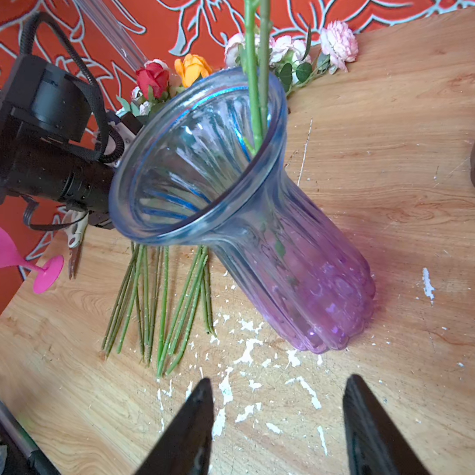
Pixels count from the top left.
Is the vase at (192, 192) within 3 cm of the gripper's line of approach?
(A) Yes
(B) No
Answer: B
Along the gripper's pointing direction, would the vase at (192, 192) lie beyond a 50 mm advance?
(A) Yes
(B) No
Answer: A
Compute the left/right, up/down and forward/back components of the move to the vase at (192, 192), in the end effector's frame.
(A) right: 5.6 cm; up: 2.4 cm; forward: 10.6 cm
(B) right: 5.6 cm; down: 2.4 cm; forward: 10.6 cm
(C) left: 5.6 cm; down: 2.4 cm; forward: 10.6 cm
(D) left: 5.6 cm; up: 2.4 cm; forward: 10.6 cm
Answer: D
